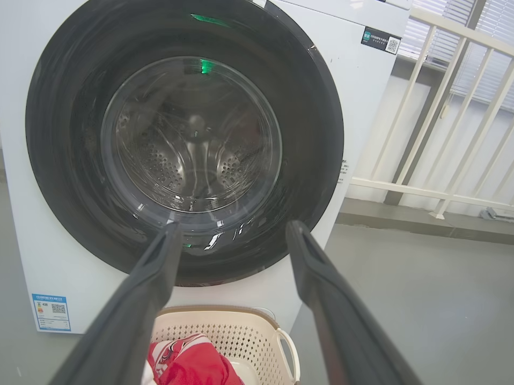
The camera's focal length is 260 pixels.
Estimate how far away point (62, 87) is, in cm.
35.8
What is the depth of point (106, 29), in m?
0.332
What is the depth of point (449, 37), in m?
1.346
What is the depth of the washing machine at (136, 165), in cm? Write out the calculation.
Physical size ≈ 61.4 cm
Edge pixels: (6, 165), (354, 165)
Apparent size = 354 - 6 = 348 px
Depth = focal length · physical size / apparent size = 260 · 61.4 / 348 = 45.9 cm
